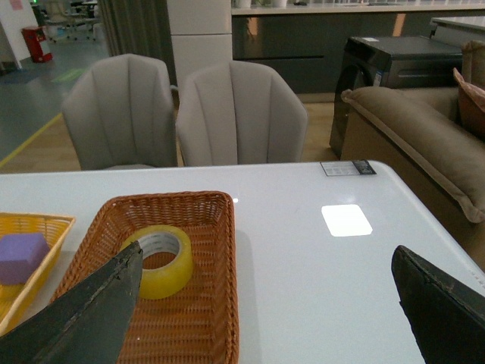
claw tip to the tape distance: 39.7 centimetres.
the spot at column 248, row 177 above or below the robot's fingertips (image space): Above.
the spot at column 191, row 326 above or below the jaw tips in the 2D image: Below.
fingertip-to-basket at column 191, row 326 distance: 38.2 centimetres.
